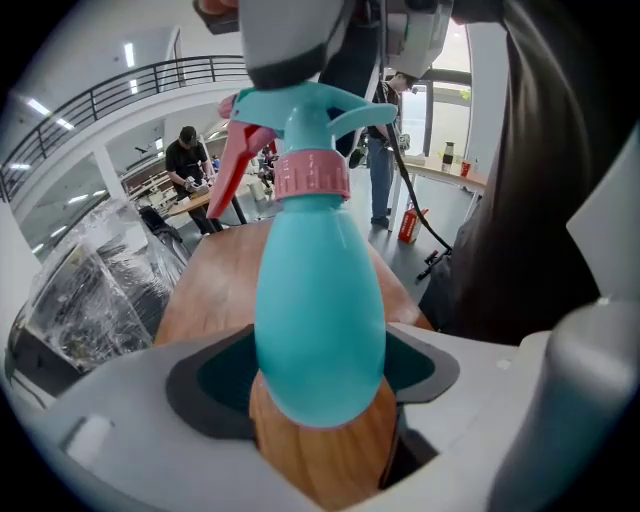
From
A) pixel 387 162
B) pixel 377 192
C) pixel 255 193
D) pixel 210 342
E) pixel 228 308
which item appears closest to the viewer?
pixel 210 342

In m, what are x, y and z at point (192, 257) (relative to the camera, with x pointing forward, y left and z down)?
(0.443, 0.451, 0.021)

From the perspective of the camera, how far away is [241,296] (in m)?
0.308

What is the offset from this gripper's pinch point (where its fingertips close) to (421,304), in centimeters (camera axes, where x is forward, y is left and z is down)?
(24.8, -27.2, 9.2)

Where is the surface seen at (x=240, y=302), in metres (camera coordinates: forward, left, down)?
(0.296, 0.171, 0.110)

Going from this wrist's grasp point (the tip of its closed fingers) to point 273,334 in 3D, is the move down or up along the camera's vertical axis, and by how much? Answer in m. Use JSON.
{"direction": "up", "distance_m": 0.020}

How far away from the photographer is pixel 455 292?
0.674 feet

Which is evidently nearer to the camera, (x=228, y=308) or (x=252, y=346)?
(x=252, y=346)

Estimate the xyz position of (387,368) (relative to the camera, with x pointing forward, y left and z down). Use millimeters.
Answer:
(63, -35, 61)

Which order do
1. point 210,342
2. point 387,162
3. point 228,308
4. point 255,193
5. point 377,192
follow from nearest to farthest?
point 210,342 < point 228,308 < point 387,162 < point 377,192 < point 255,193

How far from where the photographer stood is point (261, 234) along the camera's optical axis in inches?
19.40

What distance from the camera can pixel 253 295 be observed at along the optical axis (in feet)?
1.010

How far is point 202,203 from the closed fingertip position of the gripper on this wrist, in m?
1.420

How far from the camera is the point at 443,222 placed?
1648 mm

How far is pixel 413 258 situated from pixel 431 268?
3.650 feet

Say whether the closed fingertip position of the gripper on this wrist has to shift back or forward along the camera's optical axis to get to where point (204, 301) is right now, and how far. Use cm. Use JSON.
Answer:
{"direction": "forward", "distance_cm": 19.1}

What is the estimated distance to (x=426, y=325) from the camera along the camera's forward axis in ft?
0.721

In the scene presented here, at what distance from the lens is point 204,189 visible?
1.214 m

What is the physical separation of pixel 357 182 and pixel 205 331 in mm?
3353

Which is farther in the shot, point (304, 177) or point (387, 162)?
point (387, 162)

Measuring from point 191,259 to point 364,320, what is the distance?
0.604m

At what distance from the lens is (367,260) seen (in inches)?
2.43

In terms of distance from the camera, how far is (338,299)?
0.052m

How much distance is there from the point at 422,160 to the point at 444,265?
126.7 centimetres

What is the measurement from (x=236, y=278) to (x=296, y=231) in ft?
1.201
